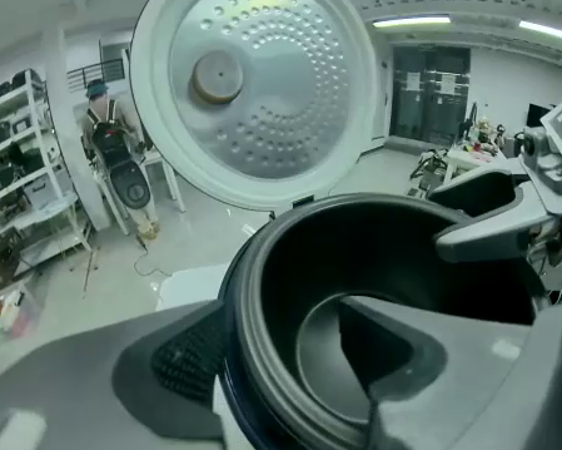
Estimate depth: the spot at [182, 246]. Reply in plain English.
Around 5.4 feet.
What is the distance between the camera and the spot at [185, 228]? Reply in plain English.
Looks like 6.2 feet.
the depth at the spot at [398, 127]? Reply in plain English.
It's 13.4 feet away.
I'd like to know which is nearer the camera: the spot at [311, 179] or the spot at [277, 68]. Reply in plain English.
The spot at [277, 68], by the look of it.
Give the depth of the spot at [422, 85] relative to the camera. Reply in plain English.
It's roughly 10.3 feet from the lens.
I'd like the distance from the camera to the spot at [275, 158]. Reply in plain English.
The spot at [275, 158] sits about 0.6 feet away.
